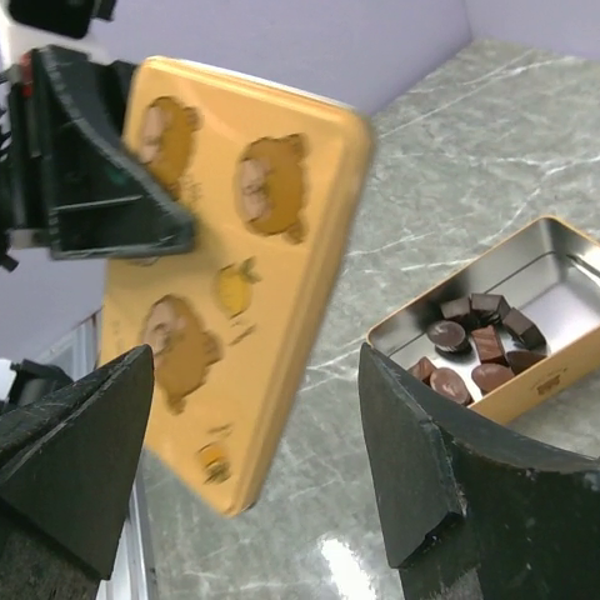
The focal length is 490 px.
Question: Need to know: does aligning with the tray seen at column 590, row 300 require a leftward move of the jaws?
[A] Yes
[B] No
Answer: [B]

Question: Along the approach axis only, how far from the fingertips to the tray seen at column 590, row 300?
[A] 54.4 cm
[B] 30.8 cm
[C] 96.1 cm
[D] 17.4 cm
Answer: [D]

